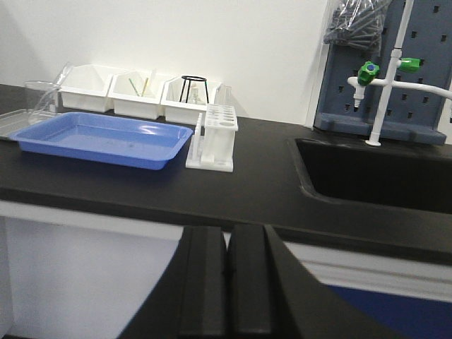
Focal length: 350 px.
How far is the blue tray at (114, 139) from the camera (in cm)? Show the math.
Physical size: about 32.9 cm
Endpoints: (27, 127), (179, 149)
Apparent size = sqrt((179 - 27)^2 + (149 - 127)^2) = 154 px
Distance = focal length * physical size / apparent size = 350 * 32.9 / 154 = 74.8 cm
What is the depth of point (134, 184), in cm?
61.3
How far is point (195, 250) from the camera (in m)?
0.102
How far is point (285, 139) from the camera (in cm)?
102.0
